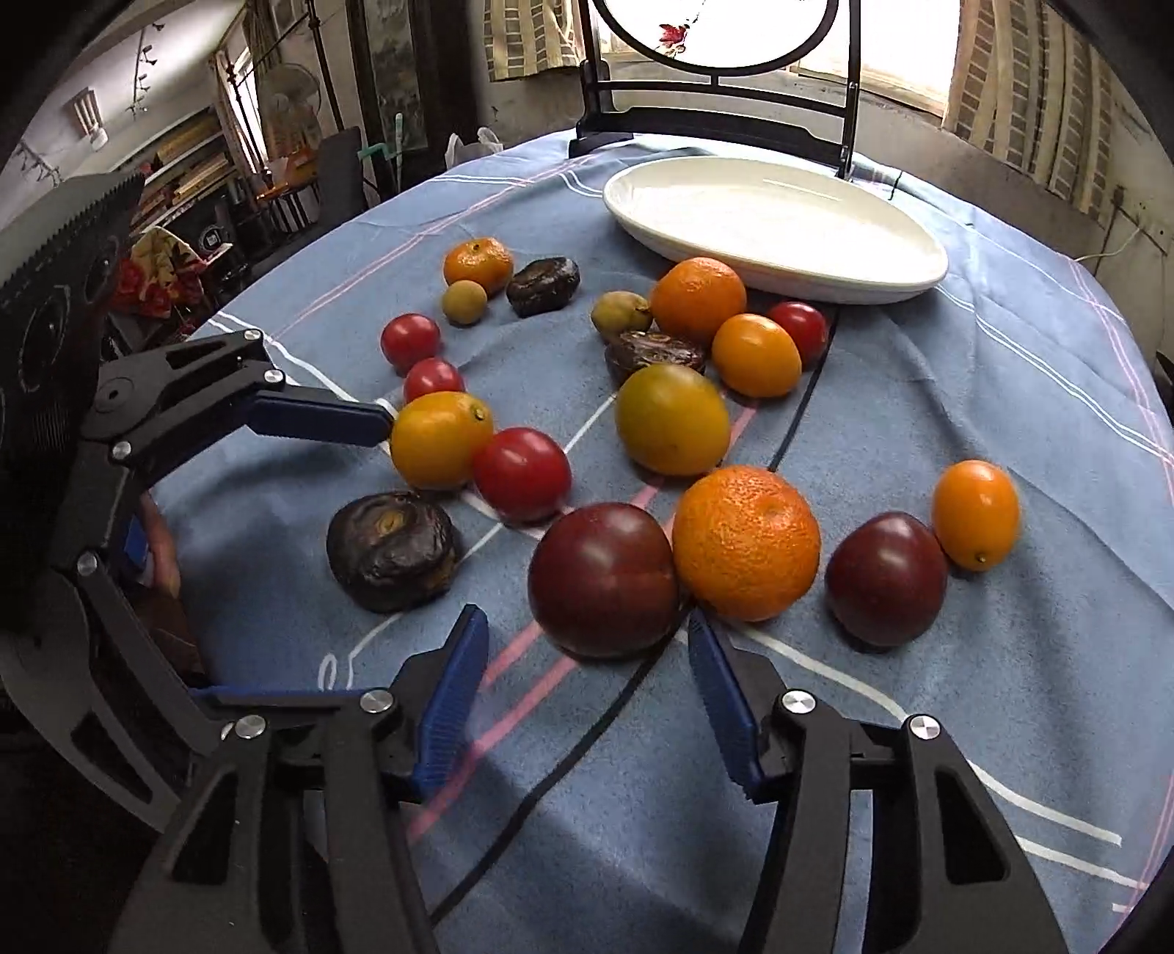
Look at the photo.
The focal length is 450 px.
1. To place the dark red plum at the smaller orange fruit located at <756, 354>, would a person move it down or up in the picture?
up
2. I need the dark red plum at the small oval orange fruit located at <976, 514>. Do I move it left or right in the picture?
right
3. Is the dark red plum too wide to be grasped by fingers that can open only to 8 centimeters?
no
4. Relative to the tomato located at <799, 330>, is the dark red plum up or down in the image?
down
5. To place the small oval orange fruit located at <976, 514> at the smaller orange fruit located at <756, 354>, which direction across the image would it travel, left or right?
left
6. which way does the dark red plum move in the image to get to the mandarin, up or down?
up
7. If the small oval orange fruit located at <976, 514> is the reference, is the mandarin closer to the camera or farther away?
farther
